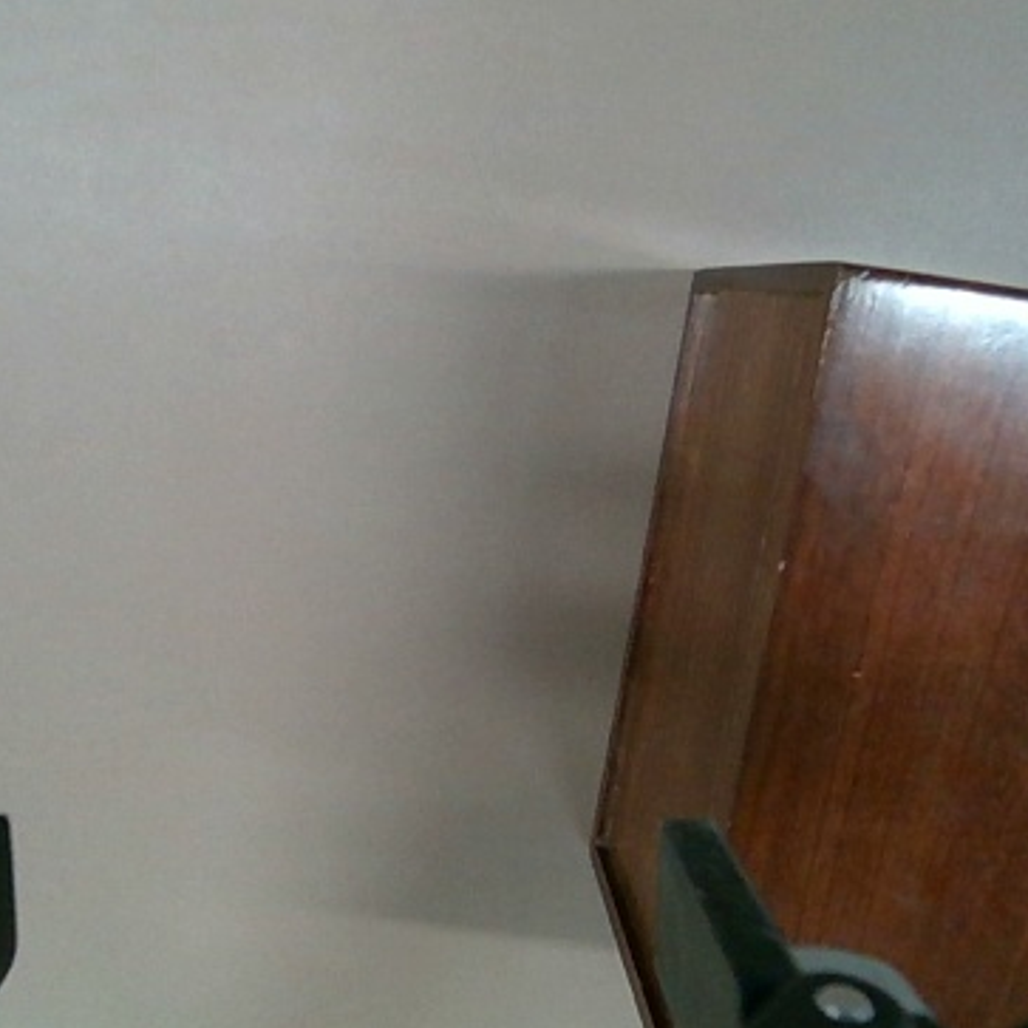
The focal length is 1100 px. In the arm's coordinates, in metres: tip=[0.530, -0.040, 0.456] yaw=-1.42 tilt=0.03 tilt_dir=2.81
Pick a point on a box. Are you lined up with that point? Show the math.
Box: pixel (961, 621)
Spot straight below the gripper: (398, 475)
Error right in the picture ≈ 0.218 m
Error up in the picture ≈ -0.033 m
Picture right, in the arm's axes = (cos(yaw), sin(yaw)) = (cos(-1.42), sin(-1.42)) = (0.150, -0.989)
Picture up, in the arm's axes = (-sin(yaw), cos(yaw)) = (0.989, 0.150)
Move = error right · picture right + error up · picture up = 0.218 · (0.150, -0.989) + (-0.033) · (0.989, 0.150) = (0.000, -0.221) m
Target = tip + move = (0.530, -0.040) + (0.000, -0.221) = (0.530, -0.261) m
Length of the move = √(0.000² + (-0.221)²) = 0.221 m
Lined up (within 0.02 m)? 0.221 ≥ 0.02, so no
